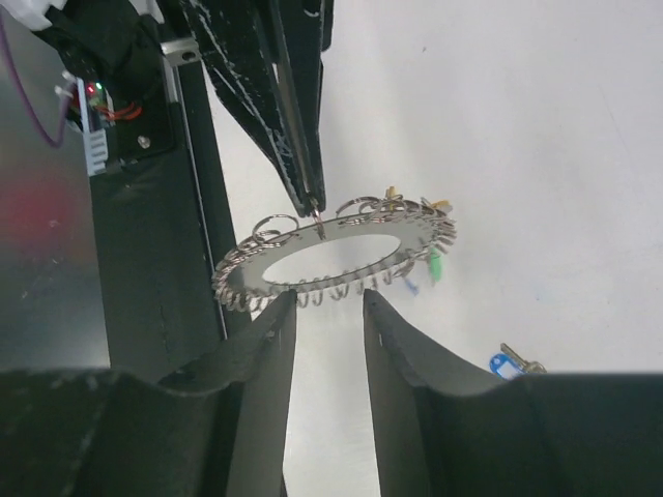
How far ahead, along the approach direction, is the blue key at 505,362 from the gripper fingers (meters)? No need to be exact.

Approximately 0.09 m

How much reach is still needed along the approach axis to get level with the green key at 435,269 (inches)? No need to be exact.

Approximately 7 in

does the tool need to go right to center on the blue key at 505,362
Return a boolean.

True

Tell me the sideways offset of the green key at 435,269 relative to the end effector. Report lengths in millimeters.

Right 112 mm

